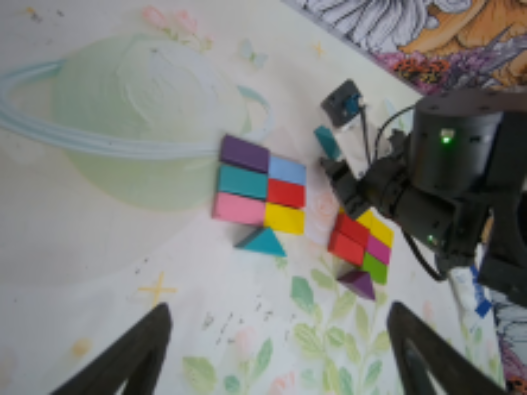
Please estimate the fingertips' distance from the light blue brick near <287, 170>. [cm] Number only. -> 22.1
